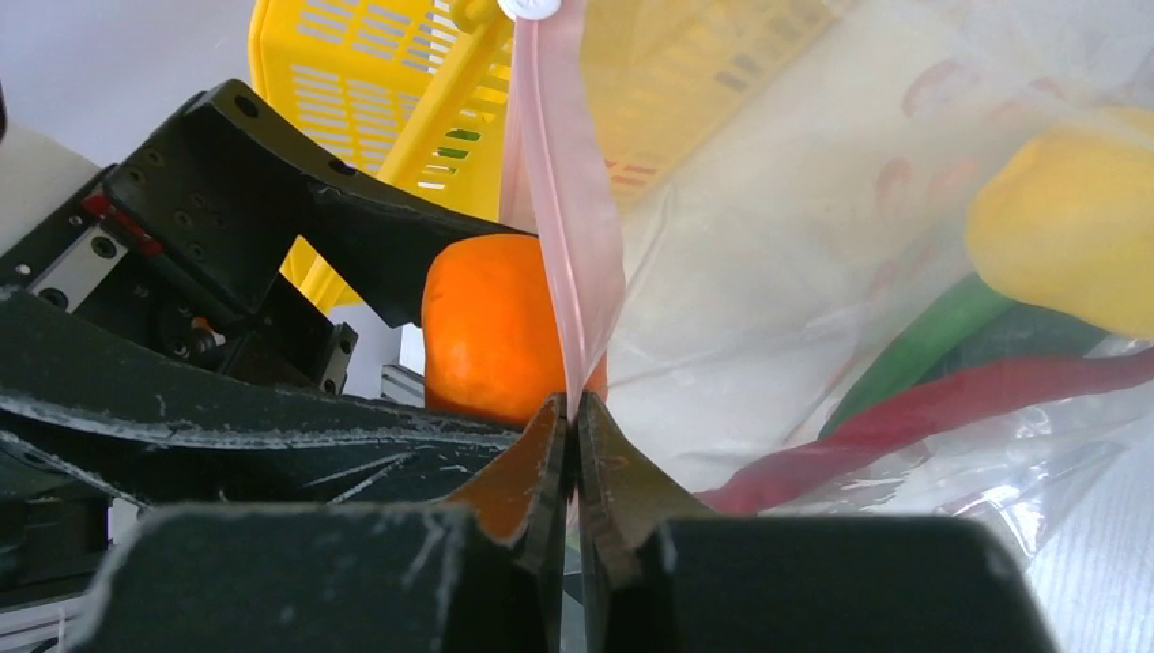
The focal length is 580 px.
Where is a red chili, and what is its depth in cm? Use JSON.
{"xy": [927, 414], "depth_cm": 30.8}
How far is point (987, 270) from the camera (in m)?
0.307
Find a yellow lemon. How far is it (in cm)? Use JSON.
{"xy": [1075, 223], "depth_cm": 27.7}
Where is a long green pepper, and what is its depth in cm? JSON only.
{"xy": [927, 346], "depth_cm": 32.5}
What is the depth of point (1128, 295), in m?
0.267
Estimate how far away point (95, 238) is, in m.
0.145
